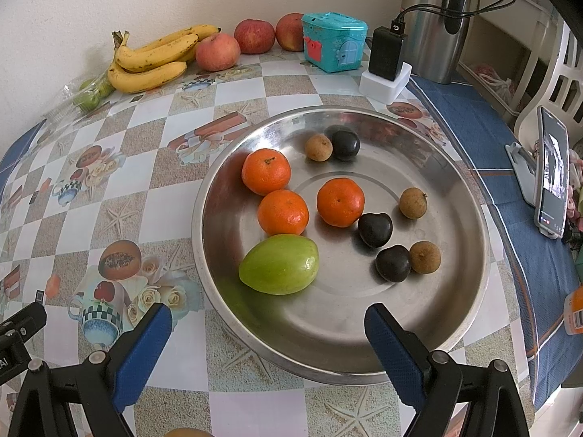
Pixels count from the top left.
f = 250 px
to bring the green fruit @ (x=282, y=264) to the white block @ (x=384, y=90), closer to camera or farther from camera?
A: closer
B: farther
B
So the gripper opens to 80mm. Is the green fruit @ (x=282, y=264) narrow enough for it?
A: Yes
B: No
A
The direction from the white block @ (x=384, y=90) to the green fruit @ (x=282, y=264) in the image: down or up?
A: up
B: down
B
Would the white block @ (x=384, y=90) have to shift to the right or to the left to be centred horizontally in the shot?
A: right
B: left
B
Seen from the wrist camera, is moving the white block @ (x=384, y=90) toward the green fruit @ (x=282, y=264) a move to the right or to the left?
A: left
B: right
A
